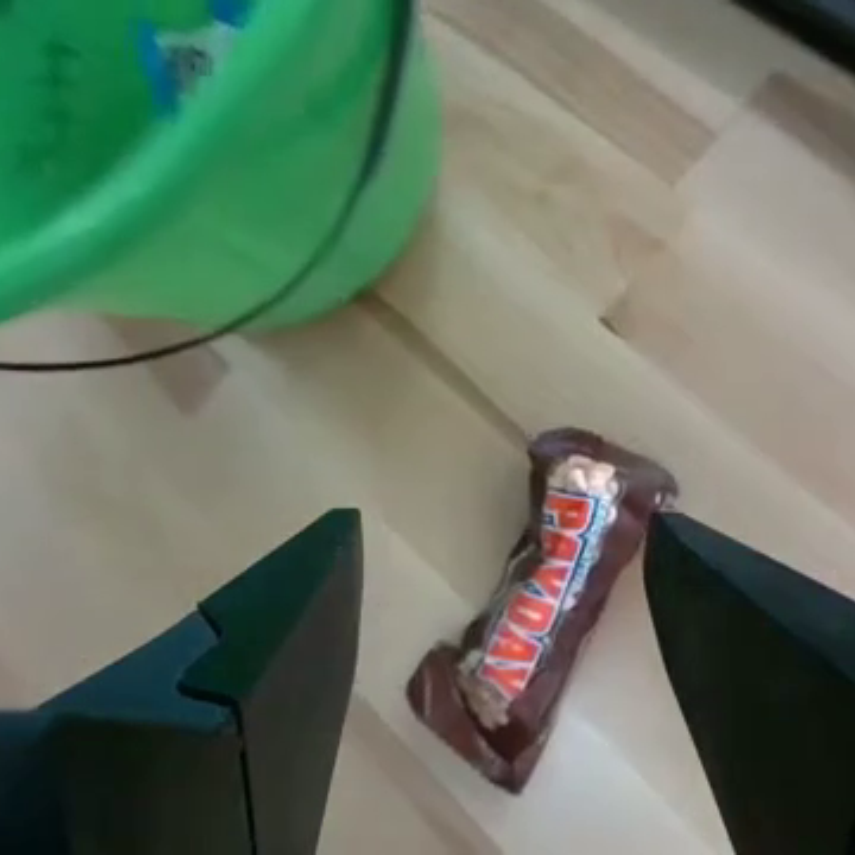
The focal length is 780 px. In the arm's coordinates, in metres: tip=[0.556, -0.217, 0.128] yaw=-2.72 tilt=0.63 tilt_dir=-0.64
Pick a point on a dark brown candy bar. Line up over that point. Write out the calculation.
Dark brown candy bar: pixel (533, 611)
Spot straight below the gripper: (621, 557)
Gap right in the picture ≈ -0.023 m
Gap up in the picture ≈ -0.014 m
Picture right, in the arm's axes = (cos(yaw), sin(yaw)) = (cos(-2.72), sin(-2.72)) = (-0.912, -0.409)
Picture up, in the arm's axes = (-sin(yaw), cos(yaw)) = (0.409, -0.912)
Move = gap right × picture right + gap up × picture up = -0.023 × (-0.912, -0.409) + (-0.014) × (0.409, -0.912) = (0.015, 0.022) m
Goal = tip + move = (0.556, -0.217) + (0.015, 0.022) = (0.571, -0.195) m
Distance to move = √(0.015² + 0.022²) = 0.027 m
Already lined up (within 0.02 m)? 0.027 ≥ 0.02, so no
